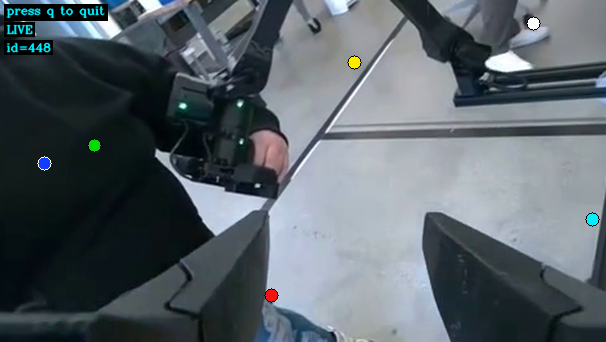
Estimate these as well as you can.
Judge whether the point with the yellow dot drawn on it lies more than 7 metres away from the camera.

Nope

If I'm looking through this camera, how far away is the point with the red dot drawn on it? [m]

The camera is 1.86 metres from the point with the red dot drawn on it.

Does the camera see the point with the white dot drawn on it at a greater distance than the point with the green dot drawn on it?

Yep

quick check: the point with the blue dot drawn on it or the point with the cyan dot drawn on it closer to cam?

Going with the point with the blue dot drawn on it.

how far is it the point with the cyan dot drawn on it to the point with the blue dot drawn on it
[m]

About 1.60 metres apart.

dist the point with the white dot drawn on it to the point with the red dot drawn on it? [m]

roughly 2.20 metres

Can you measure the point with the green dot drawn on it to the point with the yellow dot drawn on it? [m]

It's about 3.03 metres.

